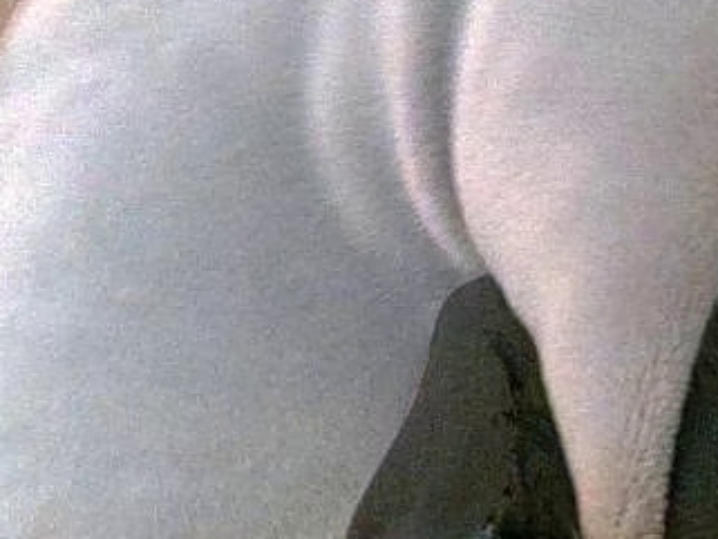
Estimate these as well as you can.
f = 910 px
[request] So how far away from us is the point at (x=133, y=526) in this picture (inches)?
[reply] 4
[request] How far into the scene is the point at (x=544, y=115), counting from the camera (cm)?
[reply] 8
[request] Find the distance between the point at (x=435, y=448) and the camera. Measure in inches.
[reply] 3
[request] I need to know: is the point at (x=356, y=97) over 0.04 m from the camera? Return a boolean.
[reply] true
